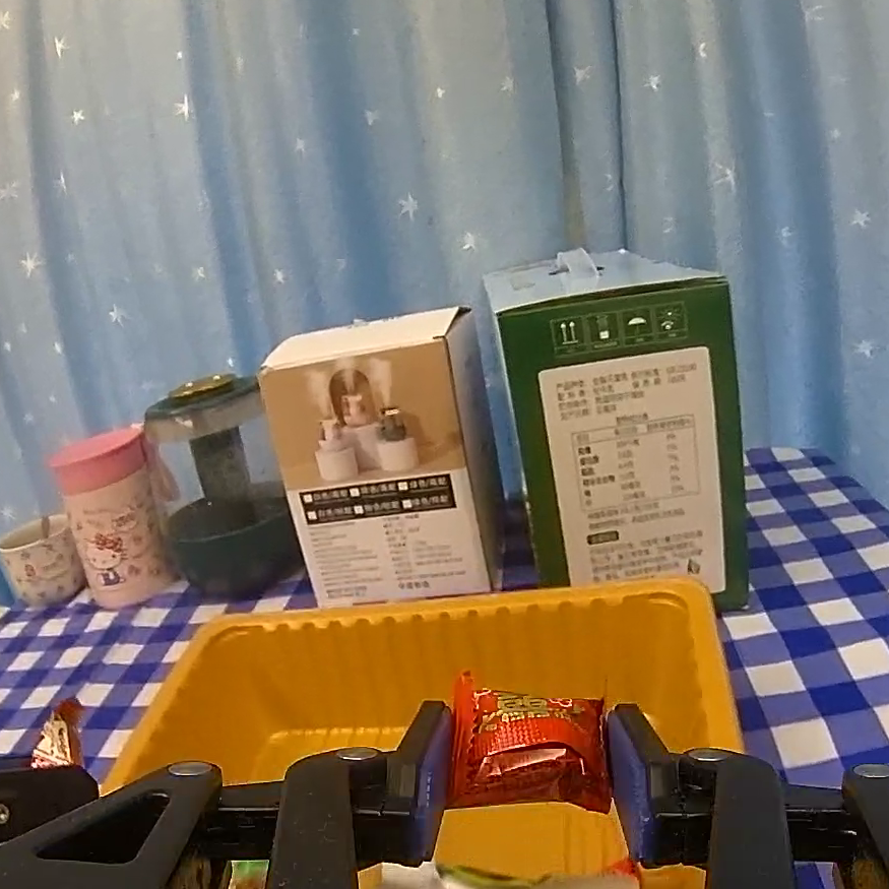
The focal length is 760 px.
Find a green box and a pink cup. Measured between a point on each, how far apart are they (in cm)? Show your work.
Green box: at (613, 347), depth ≈ 39.1 cm
Pink cup: at (105, 485), depth ≈ 56.5 cm
Difference in the image plane ≈ 40.3 cm
Depth difference = 56.5 − 39.1 = 17.4 cm
Total distance = √(difference in the image plane² + depth difference²) = √(40.3² + 17.4²) = 43.9 cm
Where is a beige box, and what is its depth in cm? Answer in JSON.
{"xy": [376, 411], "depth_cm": 48.6}
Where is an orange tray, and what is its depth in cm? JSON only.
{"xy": [268, 691], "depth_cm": 40.1}
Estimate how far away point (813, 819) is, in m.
0.083
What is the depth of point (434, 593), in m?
0.542
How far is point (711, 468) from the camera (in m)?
0.422
